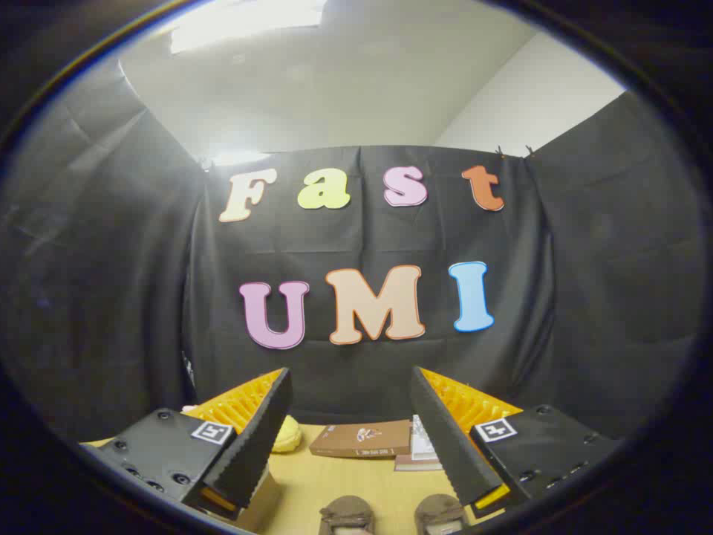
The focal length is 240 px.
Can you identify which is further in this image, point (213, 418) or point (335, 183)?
point (335, 183)

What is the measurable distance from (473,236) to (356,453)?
3.246 feet

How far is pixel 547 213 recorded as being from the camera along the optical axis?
2.929 feet

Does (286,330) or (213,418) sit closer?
(213,418)

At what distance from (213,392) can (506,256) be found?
1461 mm

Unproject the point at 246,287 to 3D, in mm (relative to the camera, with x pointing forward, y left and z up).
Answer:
(974, 476, -97)

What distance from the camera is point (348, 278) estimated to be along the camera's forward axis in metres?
0.95

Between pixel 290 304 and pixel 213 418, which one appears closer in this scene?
pixel 213 418

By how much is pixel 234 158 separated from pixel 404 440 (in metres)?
1.92

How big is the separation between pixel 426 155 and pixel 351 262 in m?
0.76

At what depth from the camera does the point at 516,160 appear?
102.8 cm

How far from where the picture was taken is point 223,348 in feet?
2.94

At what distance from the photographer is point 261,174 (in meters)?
1.16

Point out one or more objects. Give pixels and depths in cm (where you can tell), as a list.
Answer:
- wooden table (352, 480)
- flat brown box (362, 440): 49.5 cm

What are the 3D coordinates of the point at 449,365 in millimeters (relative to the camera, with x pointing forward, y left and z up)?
(814, -357, -425)

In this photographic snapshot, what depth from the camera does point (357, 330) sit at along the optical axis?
0.89 m

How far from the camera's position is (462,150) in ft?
3.58

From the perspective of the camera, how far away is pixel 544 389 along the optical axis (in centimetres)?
68.2
